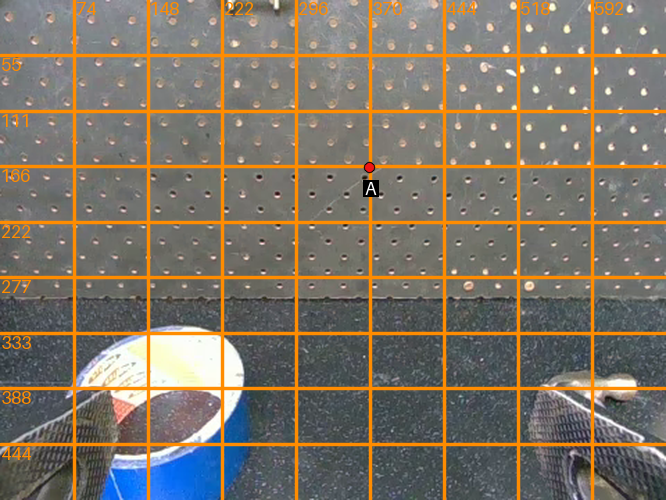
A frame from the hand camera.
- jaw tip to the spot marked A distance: 24.8cm.
